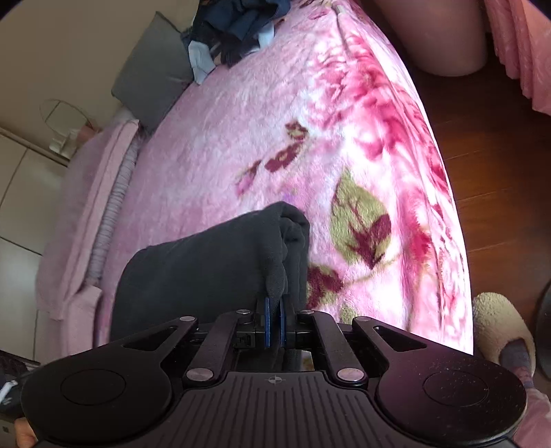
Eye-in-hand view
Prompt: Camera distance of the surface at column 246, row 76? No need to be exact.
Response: approximately 18 in

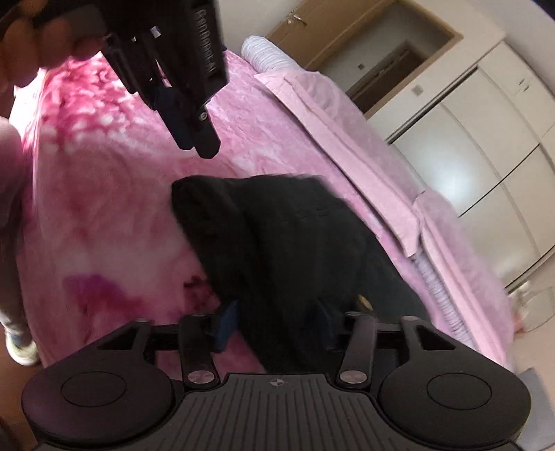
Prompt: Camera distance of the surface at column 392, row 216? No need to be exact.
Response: approximately 28 in

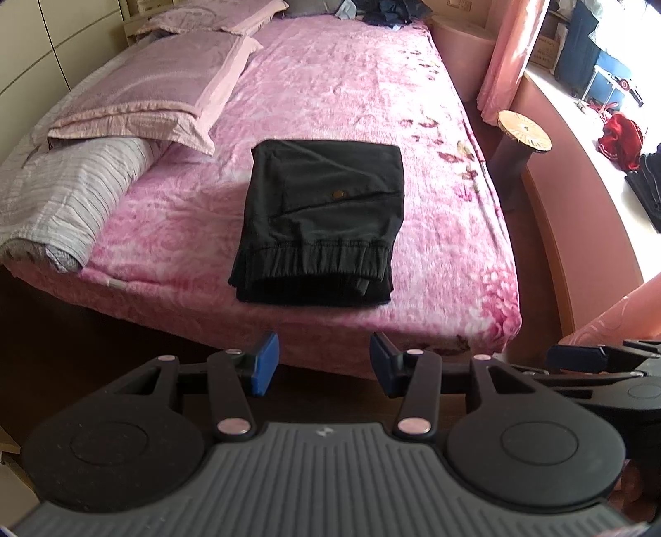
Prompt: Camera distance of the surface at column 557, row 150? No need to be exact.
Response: approximately 42 in

